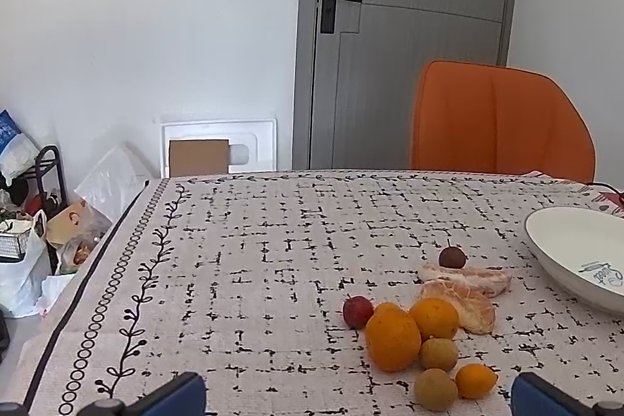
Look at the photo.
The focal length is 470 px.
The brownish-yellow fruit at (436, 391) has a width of 1 inch.
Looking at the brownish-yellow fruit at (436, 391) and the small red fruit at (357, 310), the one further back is the small red fruit.
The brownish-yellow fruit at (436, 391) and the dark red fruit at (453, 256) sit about 7 inches from each other.
